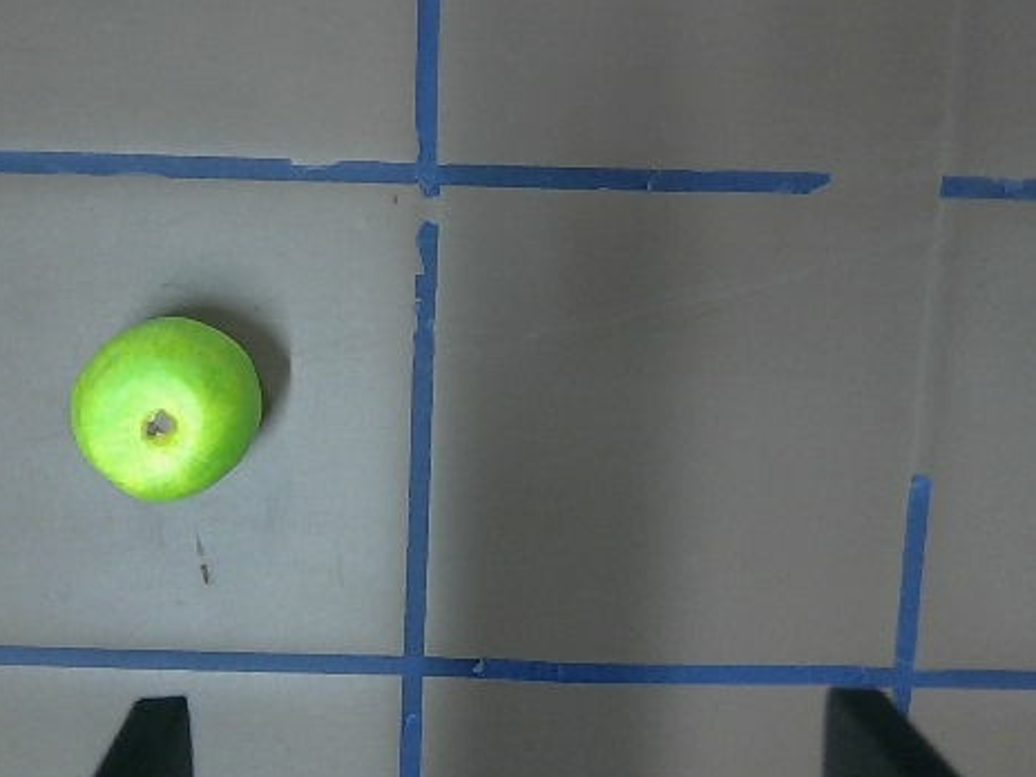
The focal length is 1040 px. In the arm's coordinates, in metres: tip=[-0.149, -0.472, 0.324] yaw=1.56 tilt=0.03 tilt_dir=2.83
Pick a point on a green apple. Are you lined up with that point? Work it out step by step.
Green apple: at (166, 407)
Going straight down, the gripper lands at: (447, 402)
Offset right in the image ≈ -0.116 m
Offset up in the image ≈ 0.010 m
Image right, in the arm's axes = (cos(yaw), sin(yaw)) = (cos(1.56), sin(1.56)) = (0.011, 1.000)
Image up, in the arm's axes = (-sin(yaw), cos(yaw)) = (-1.000, 0.011)
Move = offset right · image right + offset up · image up = -0.116 · (0.011, 1.000) + 0.010 · (-1.000, 0.011) = (-0.011, -0.116) m
Goal = tip + move = (-0.149, -0.472) + (-0.011, -0.116) = (-0.160, -0.588) m
Distance to move = √((-0.011)² + (-0.116)²) = 0.117 m
Lined up (within 0.02 m)? 0.117 ≥ 0.02, so no
